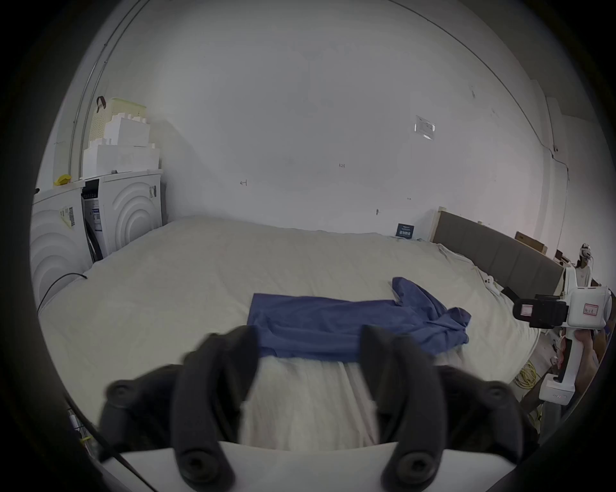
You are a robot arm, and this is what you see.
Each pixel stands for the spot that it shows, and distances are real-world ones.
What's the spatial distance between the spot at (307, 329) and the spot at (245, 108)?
130.7 cm.
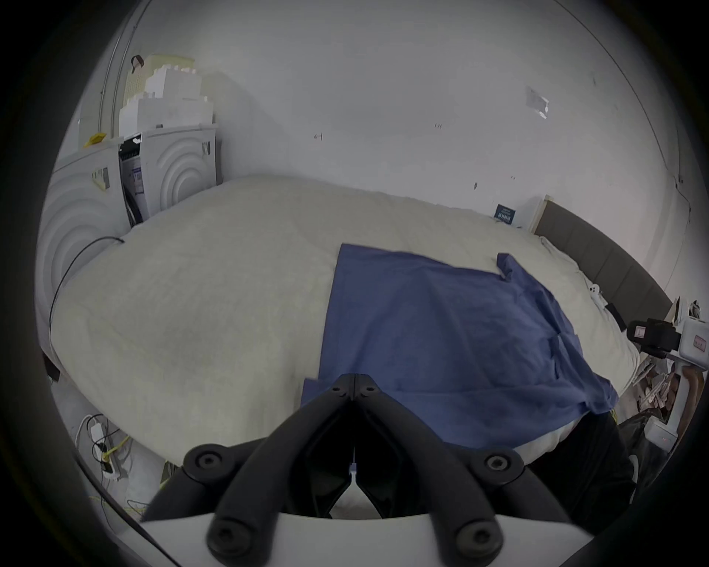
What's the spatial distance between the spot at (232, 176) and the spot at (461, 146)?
142.2 cm.
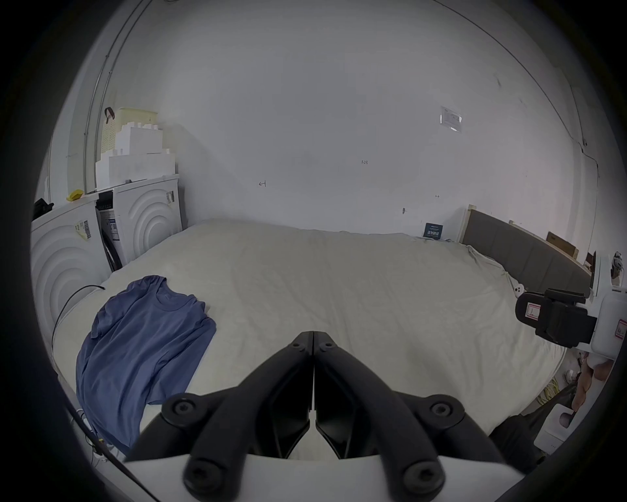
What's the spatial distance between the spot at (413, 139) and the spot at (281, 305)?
130.4 cm.
